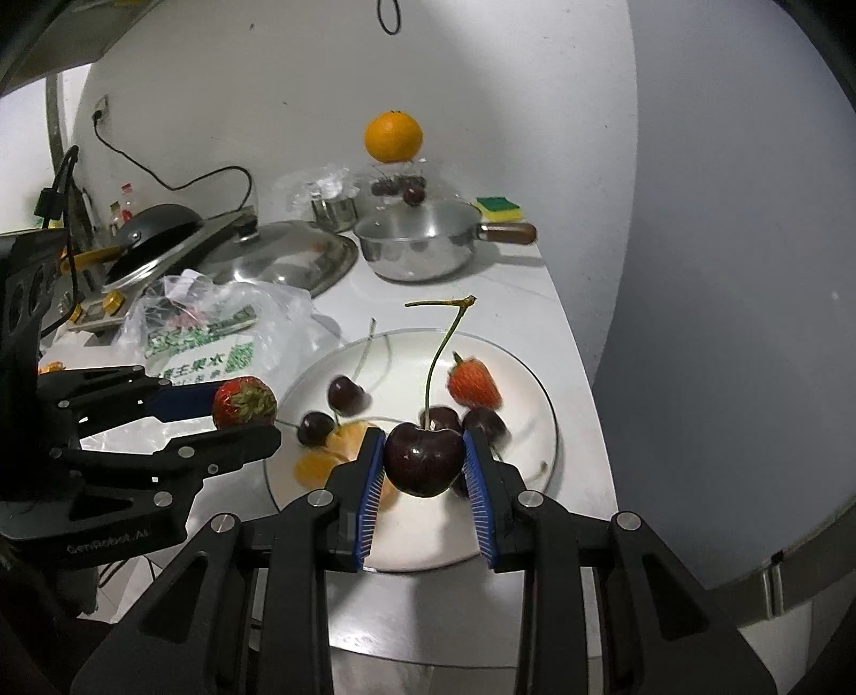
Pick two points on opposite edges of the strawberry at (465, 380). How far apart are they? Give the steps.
Physical size ≈ 3.4 cm
Edges: (448, 377), (497, 387)
Size in the image = √((497 − 448)² + (387 − 377)²) = 50 px
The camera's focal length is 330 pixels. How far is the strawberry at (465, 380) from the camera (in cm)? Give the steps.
Distance = focal length × physical size / size in the image = 330 × 3.4 / 50 = 22.4 cm
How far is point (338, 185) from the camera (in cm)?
52.7
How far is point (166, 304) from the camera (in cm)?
34.6
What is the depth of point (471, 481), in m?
0.097
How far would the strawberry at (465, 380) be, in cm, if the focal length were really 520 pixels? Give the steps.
Distance = focal length × physical size / size in the image = 520 × 3.4 / 50 = 35.4 cm
